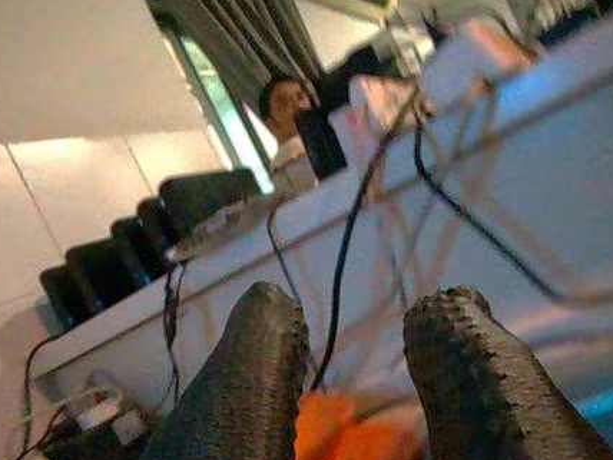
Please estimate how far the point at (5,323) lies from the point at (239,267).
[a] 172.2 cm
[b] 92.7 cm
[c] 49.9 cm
[c]
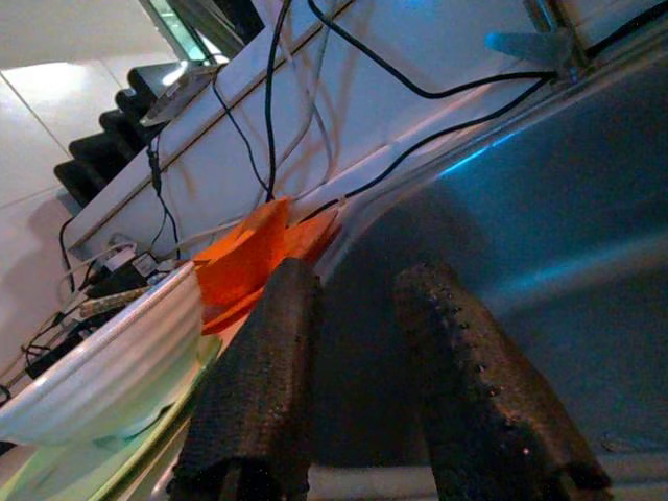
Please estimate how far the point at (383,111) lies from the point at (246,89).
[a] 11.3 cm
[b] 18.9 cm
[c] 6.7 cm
[b]
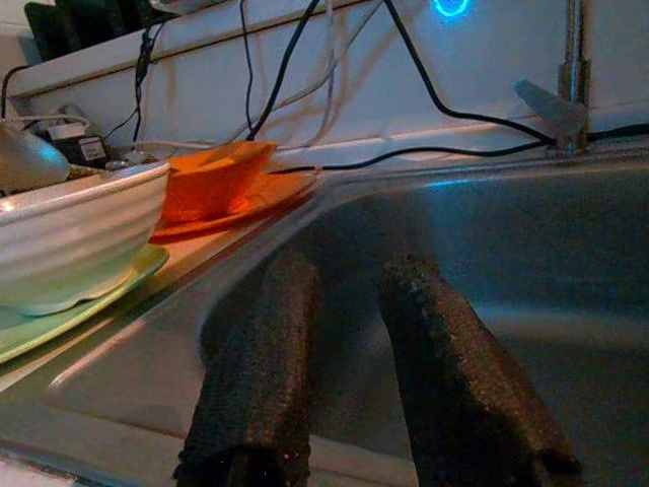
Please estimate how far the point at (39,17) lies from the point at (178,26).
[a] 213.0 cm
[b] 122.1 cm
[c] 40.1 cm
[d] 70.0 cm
[c]
